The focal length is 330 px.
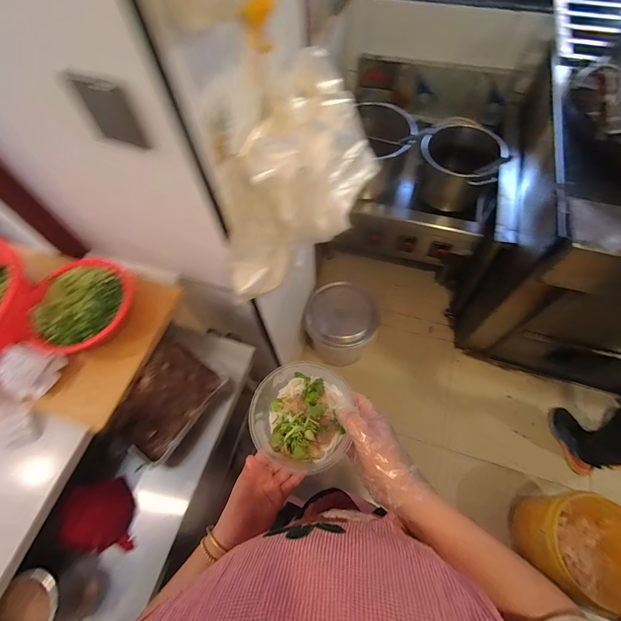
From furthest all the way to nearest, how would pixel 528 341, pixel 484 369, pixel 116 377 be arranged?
pixel 484 369
pixel 528 341
pixel 116 377

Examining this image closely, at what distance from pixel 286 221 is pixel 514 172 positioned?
1.116 metres

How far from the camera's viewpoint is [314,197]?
0.592 metres

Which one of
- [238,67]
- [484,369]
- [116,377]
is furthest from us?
[484,369]

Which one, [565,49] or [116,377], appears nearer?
[116,377]

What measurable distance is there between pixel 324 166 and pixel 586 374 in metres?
1.454

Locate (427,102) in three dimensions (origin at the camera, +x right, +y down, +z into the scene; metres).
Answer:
(0.550, -0.977, 1.538)

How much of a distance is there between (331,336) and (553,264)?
2.531 ft

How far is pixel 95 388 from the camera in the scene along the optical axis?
0.607 m

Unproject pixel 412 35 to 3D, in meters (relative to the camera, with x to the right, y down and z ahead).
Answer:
(0.450, -1.220, 1.452)

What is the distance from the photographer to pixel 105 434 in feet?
2.266

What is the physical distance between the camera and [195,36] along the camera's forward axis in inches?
13.60

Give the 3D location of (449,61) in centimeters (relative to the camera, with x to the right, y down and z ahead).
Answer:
(63.1, -112.7, 148.4)

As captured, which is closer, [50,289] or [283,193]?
[283,193]

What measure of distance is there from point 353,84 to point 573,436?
185.0 cm

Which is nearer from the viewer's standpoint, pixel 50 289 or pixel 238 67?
pixel 238 67

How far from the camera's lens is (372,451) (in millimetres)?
396

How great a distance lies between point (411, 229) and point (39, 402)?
1361 mm

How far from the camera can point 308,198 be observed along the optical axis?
23.16 inches

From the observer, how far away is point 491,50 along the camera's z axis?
1.387 metres

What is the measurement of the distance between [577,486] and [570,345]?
529 mm

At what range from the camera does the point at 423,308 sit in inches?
66.05

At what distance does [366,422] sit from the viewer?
41.0cm
